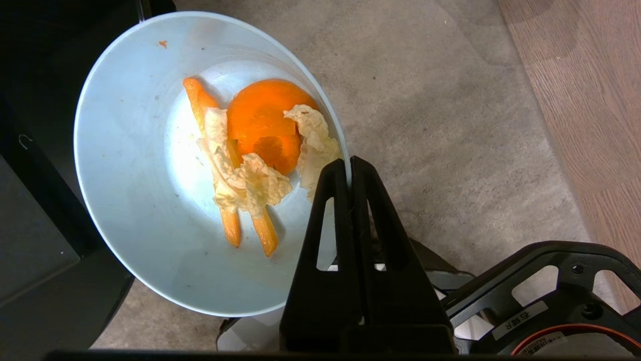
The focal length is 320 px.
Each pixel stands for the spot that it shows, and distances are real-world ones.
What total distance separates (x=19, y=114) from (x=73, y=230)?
0.126m

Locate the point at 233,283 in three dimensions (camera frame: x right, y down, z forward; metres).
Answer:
(-0.042, 0.048, 0.154)

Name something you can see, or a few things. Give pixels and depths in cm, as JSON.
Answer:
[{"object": "pale-blue dish", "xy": [129, 201], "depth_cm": 15.8}]

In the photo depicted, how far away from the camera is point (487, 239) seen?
2.477 feet

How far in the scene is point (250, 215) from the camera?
170 mm

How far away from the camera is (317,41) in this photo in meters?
0.668

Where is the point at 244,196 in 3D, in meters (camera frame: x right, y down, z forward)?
(-0.036, 0.007, 0.151)

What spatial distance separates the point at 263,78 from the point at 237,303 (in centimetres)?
10.5

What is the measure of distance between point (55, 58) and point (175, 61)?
9.87 inches

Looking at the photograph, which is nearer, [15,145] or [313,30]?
[15,145]

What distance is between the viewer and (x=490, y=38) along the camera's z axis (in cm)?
65.0

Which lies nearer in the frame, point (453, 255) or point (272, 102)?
point (272, 102)

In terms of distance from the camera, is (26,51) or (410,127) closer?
(26,51)

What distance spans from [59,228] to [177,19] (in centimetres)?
32.3

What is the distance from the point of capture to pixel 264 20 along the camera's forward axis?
67.6 centimetres

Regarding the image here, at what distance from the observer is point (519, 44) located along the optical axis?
25.48 inches

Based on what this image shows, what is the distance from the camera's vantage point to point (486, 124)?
2.267ft

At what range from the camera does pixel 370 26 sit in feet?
2.187
